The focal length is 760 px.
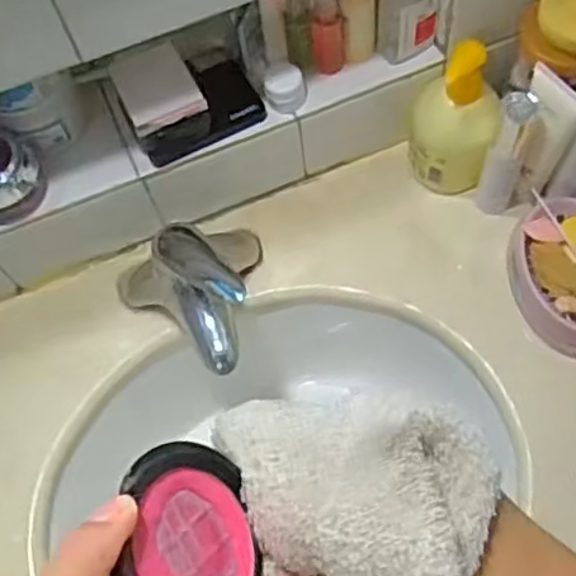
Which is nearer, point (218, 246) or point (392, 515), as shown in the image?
point (392, 515)

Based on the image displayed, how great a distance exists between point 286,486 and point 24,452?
1.634ft

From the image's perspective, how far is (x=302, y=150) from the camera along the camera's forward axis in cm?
75.3

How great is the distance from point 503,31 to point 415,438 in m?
0.546

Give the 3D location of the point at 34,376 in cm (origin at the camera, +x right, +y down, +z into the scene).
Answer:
(-23.6, 8.2, 71.8)

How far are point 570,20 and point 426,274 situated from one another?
0.256 m

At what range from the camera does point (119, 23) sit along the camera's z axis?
529mm

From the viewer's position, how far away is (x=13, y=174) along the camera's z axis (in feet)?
2.101

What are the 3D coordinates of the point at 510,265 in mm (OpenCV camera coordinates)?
(210, -21, 705)

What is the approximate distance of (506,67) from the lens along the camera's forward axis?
0.708 meters

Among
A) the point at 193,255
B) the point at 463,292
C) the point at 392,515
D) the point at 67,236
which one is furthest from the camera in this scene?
the point at 67,236

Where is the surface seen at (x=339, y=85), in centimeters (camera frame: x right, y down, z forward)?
(5.0, -19.4, 72.7)

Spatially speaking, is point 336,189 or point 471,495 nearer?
point 471,495

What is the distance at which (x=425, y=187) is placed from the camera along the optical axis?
763 millimetres

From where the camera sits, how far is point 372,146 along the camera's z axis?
29.97 inches

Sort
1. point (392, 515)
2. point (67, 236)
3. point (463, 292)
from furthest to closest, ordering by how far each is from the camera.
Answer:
1. point (67, 236)
2. point (463, 292)
3. point (392, 515)

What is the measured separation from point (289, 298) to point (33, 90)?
28.4 cm

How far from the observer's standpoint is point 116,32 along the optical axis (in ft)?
1.746

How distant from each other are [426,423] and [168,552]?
0.309ft

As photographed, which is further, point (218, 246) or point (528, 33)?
point (218, 246)

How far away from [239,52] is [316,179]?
148mm

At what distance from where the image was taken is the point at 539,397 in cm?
65.9

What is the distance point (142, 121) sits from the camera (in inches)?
25.41
